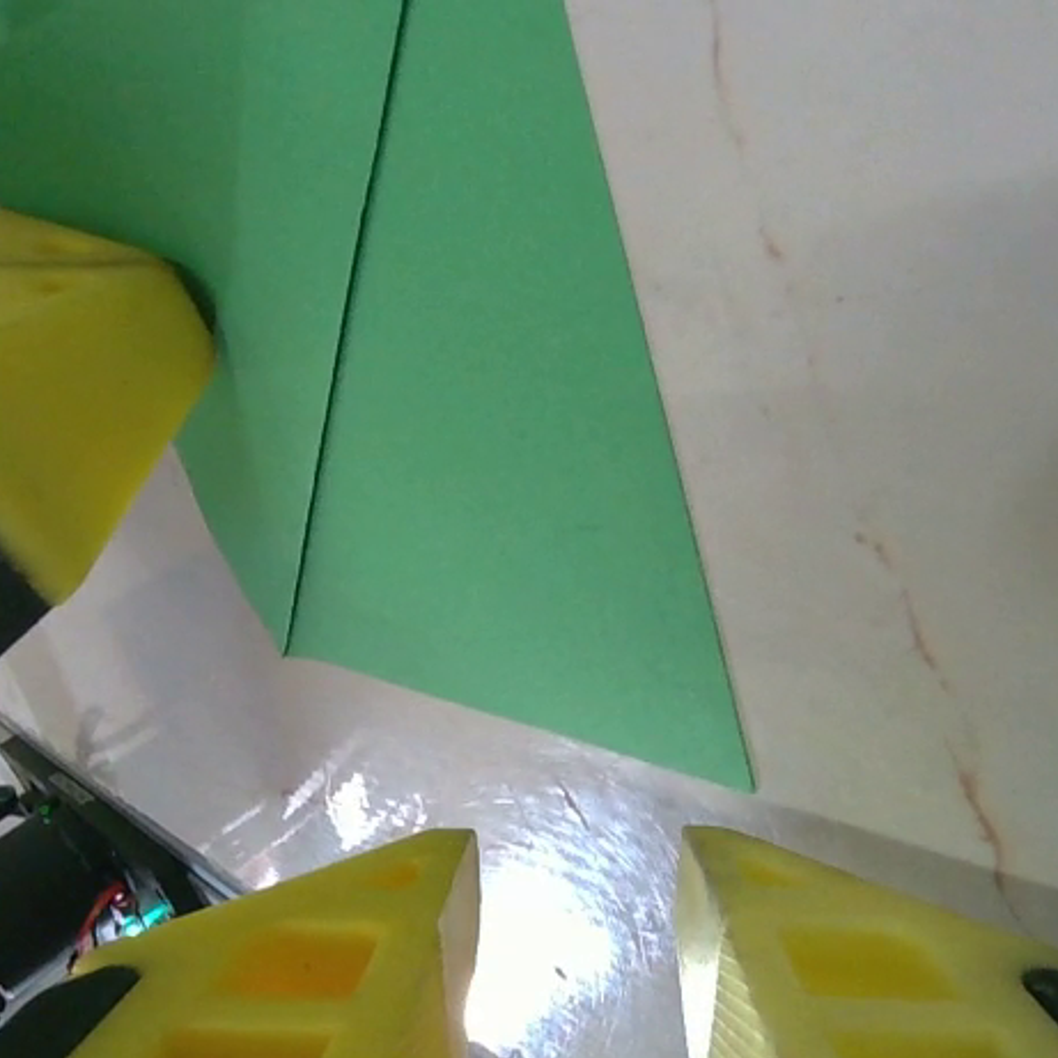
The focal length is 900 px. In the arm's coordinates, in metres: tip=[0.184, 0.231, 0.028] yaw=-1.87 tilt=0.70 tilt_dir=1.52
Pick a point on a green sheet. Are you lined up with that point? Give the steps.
Green sheet: pixel (496, 549)
Going straight down, the gripper lands at: (676, 770)
Offset right in the picture ≈ -0.027 m
Offset up in the picture ≈ 0.019 m
Picture right, in the arm's axes = (cos(yaw), sin(yaw)) = (cos(-1.87), sin(-1.87)) = (-0.295, -0.956)
Picture up, in the arm's axes = (-sin(yaw), cos(yaw)) = (0.956, -0.295)
Move = offset right × picture right + offset up × picture up = -0.027 × (-0.295, -0.956) + 0.019 × (0.956, -0.295) = (0.026, 0.020) m
Target = tip + move = (0.184, 0.231) + (0.026, 0.020) = (0.210, 0.251) m
Length of the move = √(0.026² + 0.020²) = 0.033 m
Lined up (within 0.02 m)? 0.033 ≥ 0.02, so no
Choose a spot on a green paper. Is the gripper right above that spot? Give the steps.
Green paper: pixel (191, 131)
Going straight down, the gripper lands at: (676, 770)
Offset right in the picture ≈ -0.073 m
Offset up in the picture ≈ 0.060 m
Picture right, in the arm's axes = (cos(yaw), sin(yaw)) = (cos(-1.87), sin(-1.87)) = (-0.295, -0.956)
Picture up, in the arm's axes = (-sin(yaw), cos(yaw)) = (0.956, -0.295)
Move = offset right × picture right + offset up × picture up = -0.073 × (-0.295, -0.956) + 0.060 × (0.956, -0.295) = (0.079, 0.052) m
Target = tip + move = (0.184, 0.231) + (0.079, 0.052) = (0.263, 0.283) m
Length of the move = √(0.079² + 0.052²) = 0.095 m
Lined up (within 0.02 m)? 0.095 ≥ 0.02, so no
